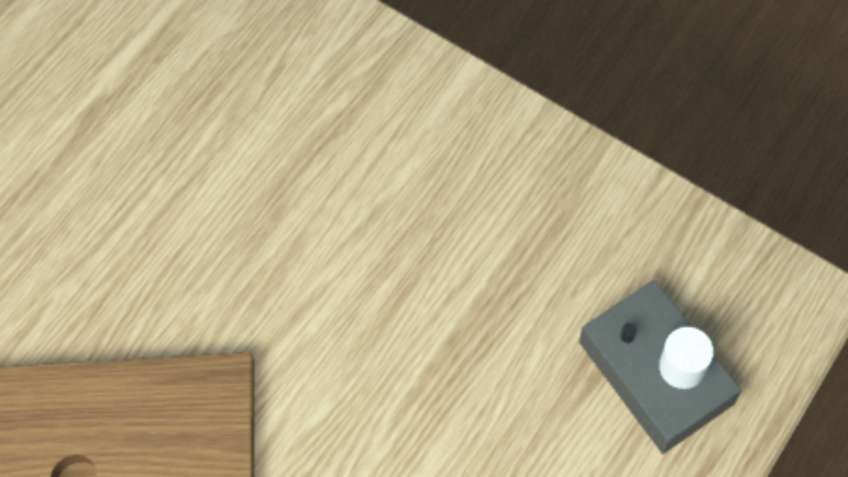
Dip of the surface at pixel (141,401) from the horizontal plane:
0°
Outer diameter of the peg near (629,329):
0.008 metres
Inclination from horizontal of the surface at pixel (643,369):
0°
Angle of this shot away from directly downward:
23°
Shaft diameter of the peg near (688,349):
0.025 metres
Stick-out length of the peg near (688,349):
0.026 metres
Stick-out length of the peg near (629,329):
0.010 metres
